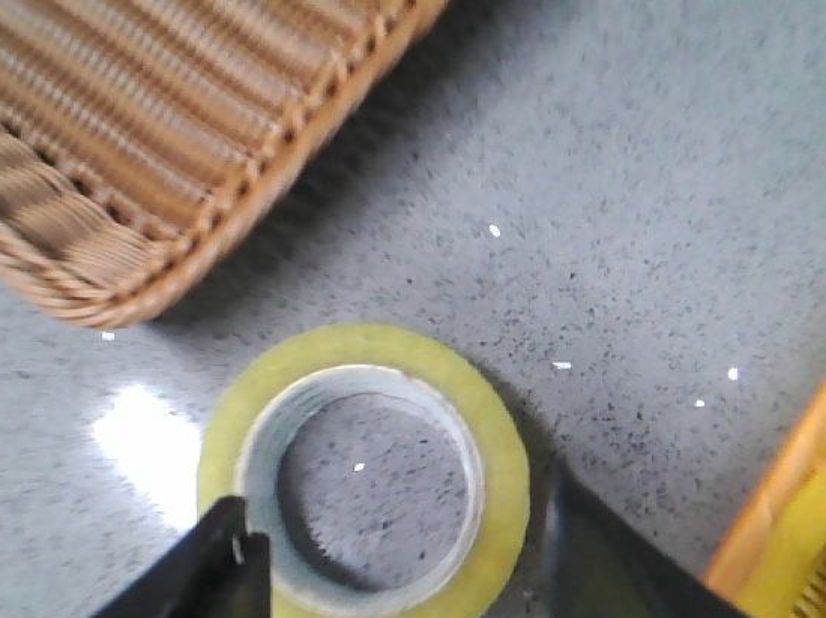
**Question:** I need the approach-axis distance from the fingertips to the yellow basket at (771, 563).
Options: 3.2 cm | 5.4 cm | 15.0 cm | 9.0 cm
**Answer:** 9.0 cm

**Question:** I need the approach-axis distance from the fingertips to the brown wicker basket at (107, 143).
Options: 6.6 cm | 39.3 cm | 12.0 cm | 21.7 cm
**Answer:** 21.7 cm

**Question:** What move in the plane perpendicular to the gripper's axis makes the tool tip face the yellow basket at (771, 563) head-on?
Options: 11.2 cm to the left and 7.0 cm up | 11.2 cm to the right and 7.0 cm down | 11.2 cm to the right and 7.0 cm up | 11.2 cm to the left and 7.0 cm down
**Answer:** 11.2 cm to the right and 7.0 cm down

**Question:** Sideways, where's the brown wicker basket at (107, 143) compared to the fingertips?
Options: 12.0 cm to the right | 12.0 cm to the left
**Answer:** 12.0 cm to the left

